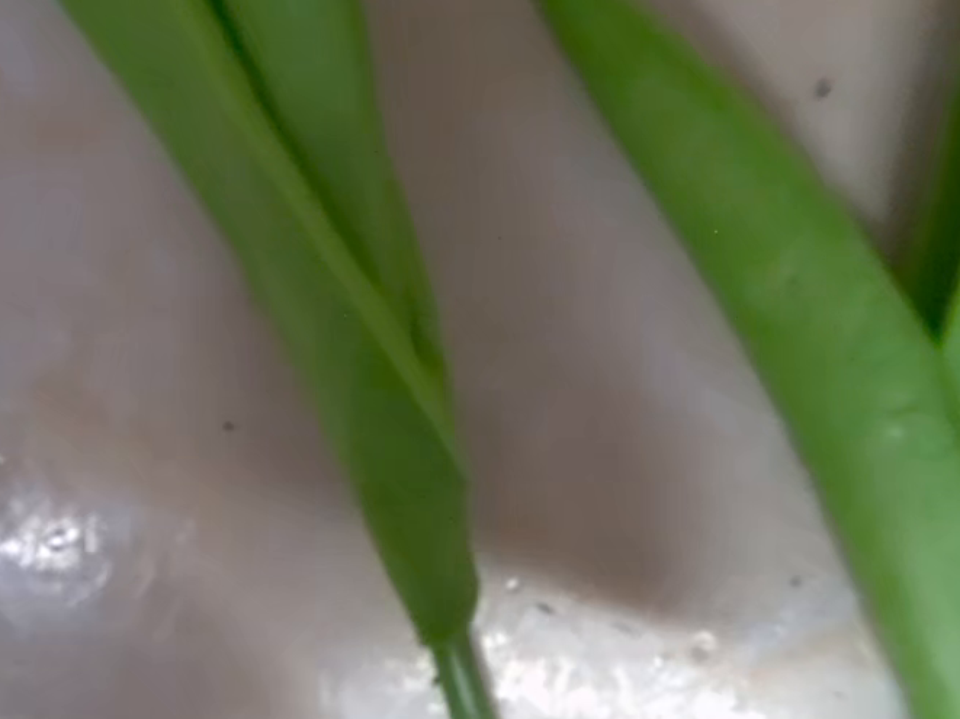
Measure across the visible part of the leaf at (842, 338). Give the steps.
Real size ≈ 1.7 cm
Edges: (759, 379), (910, 306)
Size in the image = √((910 - 759)² + (379 - 306)²) = 168 px
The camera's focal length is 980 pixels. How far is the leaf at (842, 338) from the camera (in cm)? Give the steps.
Depth = focal length · real size / size in the image = 980 · 1.7 / 168 = 9.9 cm
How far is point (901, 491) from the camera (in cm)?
10.7
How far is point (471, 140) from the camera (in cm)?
9.8
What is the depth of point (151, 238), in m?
0.095
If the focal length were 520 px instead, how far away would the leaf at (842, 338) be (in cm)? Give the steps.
Depth = focal length · real size / size in the image = 520 · 1.7 / 168 = 5.3 cm
